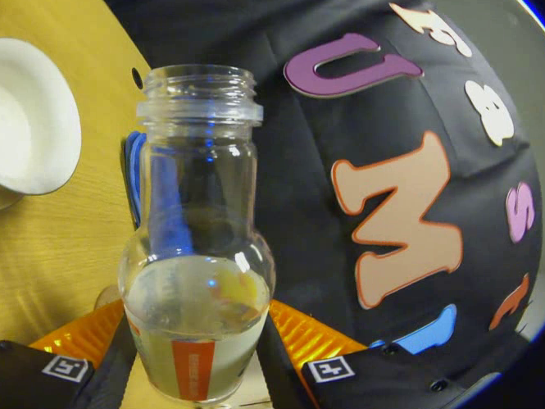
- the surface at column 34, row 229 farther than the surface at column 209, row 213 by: 2.1 inches
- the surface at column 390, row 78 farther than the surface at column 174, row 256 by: 18.4 inches
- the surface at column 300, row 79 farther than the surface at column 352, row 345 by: 17.5 inches
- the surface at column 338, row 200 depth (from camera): 20.3 inches
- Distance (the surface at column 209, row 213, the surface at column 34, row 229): 6.5 inches
